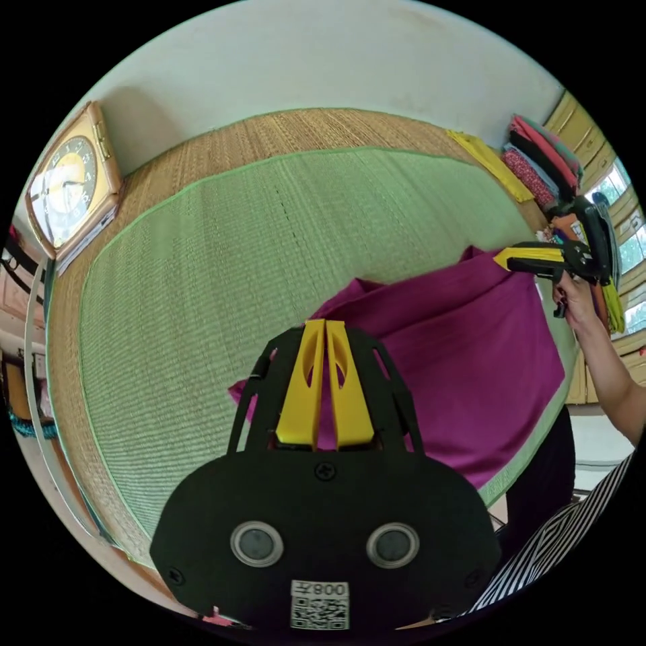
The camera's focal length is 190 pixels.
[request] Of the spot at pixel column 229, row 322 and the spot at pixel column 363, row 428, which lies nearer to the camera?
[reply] the spot at pixel column 363, row 428
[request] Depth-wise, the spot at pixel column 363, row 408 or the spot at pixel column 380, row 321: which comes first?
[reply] the spot at pixel column 363, row 408
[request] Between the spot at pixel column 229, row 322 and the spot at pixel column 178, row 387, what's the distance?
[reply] 9.0 cm
